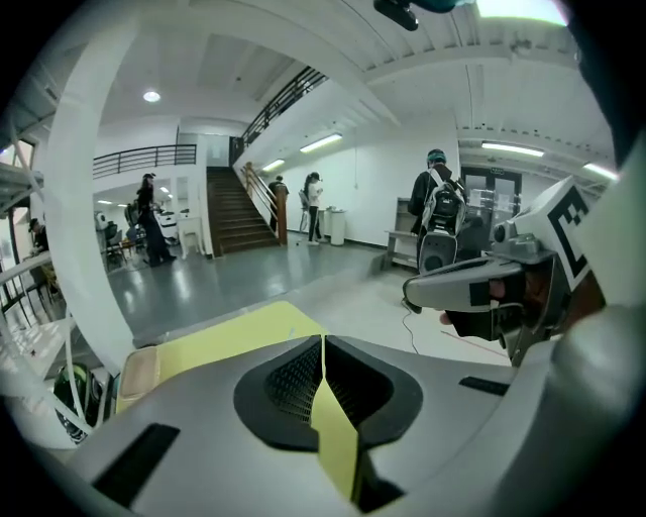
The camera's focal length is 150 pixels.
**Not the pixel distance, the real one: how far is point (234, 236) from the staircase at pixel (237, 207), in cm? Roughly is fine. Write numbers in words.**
One hundred seventeen centimetres.

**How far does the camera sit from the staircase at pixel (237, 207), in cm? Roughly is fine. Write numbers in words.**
Three hundred fifty-two centimetres.

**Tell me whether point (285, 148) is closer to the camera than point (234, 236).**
No.

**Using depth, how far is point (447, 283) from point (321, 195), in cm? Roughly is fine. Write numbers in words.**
Three hundred ninety-seven centimetres.

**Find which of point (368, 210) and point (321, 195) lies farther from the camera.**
Point (321, 195).

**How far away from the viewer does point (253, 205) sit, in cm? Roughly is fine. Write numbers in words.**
Three hundred eighty-six centimetres.

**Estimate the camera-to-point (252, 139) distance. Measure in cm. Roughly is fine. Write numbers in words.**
Three hundred ninety-five centimetres.

